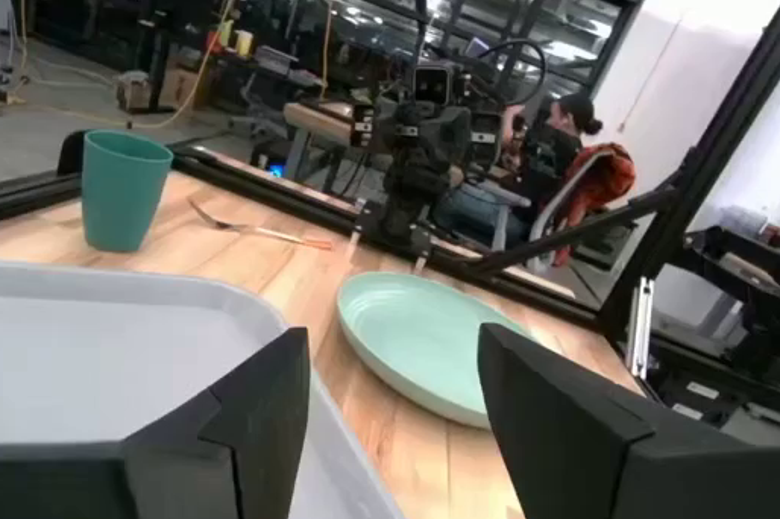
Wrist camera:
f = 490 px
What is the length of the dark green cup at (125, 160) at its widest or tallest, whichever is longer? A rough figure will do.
Approximately 12 centimetres.
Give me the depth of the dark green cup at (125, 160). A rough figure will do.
Approximately 44 centimetres.
